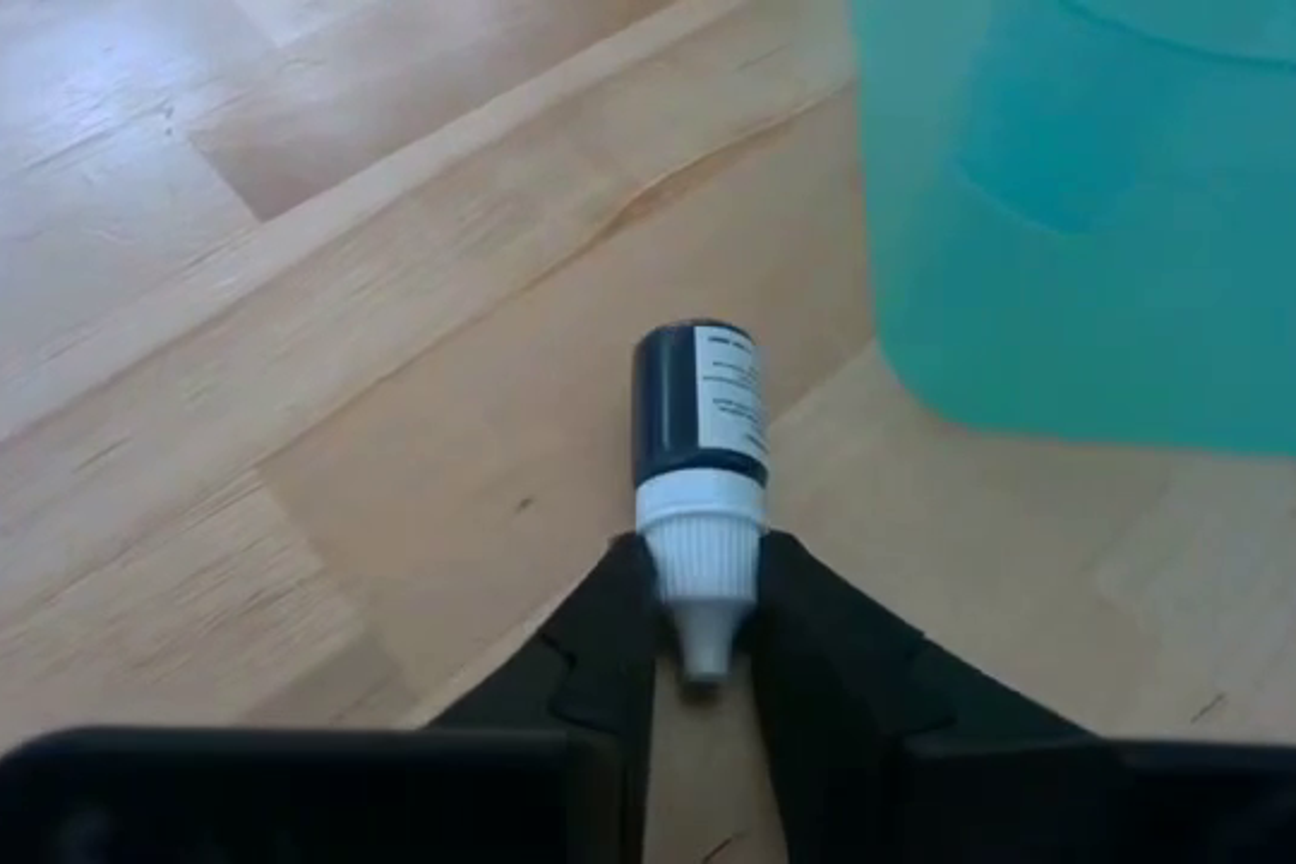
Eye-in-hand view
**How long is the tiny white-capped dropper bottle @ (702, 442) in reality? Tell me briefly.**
4.5 cm or so.

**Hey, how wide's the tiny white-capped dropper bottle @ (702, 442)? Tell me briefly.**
About 1.5 cm.

